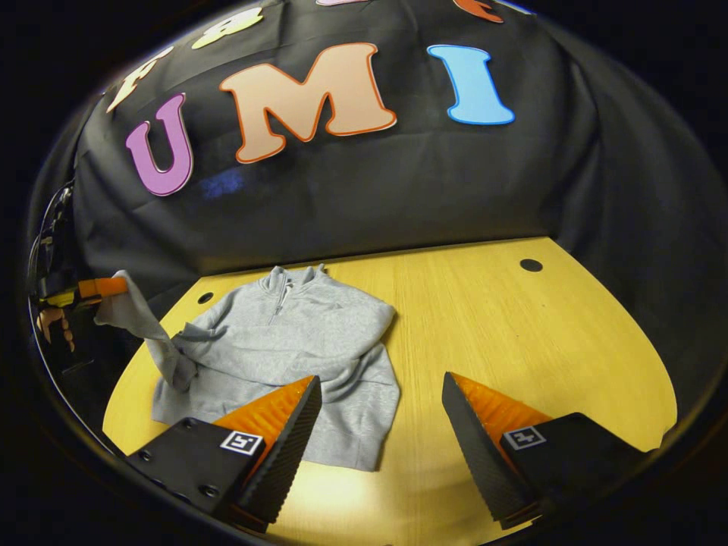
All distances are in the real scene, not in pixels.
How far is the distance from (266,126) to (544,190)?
2.342ft

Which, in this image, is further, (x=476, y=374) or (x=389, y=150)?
(x=389, y=150)

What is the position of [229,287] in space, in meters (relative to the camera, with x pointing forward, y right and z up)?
(0.652, -0.405, -0.045)

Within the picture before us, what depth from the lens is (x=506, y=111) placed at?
1.242 ft

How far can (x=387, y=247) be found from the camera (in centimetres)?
63.3

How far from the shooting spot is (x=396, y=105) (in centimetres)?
41.1

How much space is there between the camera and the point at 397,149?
1.569ft

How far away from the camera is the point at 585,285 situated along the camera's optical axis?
366 mm

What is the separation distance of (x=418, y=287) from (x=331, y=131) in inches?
17.11

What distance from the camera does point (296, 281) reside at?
596 millimetres

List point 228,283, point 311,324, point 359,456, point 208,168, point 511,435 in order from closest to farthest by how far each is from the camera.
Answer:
1. point 511,435
2. point 359,456
3. point 311,324
4. point 208,168
5. point 228,283

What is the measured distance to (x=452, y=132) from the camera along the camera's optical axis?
1.440 feet

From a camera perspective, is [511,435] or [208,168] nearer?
[511,435]

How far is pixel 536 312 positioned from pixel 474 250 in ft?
0.90

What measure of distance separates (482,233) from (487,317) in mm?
310

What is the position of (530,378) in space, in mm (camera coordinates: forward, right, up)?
(249, 227, -164)

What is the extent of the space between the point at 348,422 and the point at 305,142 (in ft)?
1.96

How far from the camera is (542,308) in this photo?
1.161 feet

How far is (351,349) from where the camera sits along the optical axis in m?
0.33

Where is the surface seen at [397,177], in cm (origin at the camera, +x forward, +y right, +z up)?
(51.6, 7.4, 25.0)

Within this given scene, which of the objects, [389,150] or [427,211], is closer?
[389,150]

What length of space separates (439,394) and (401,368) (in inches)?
2.90

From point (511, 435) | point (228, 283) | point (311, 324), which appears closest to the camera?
point (511, 435)
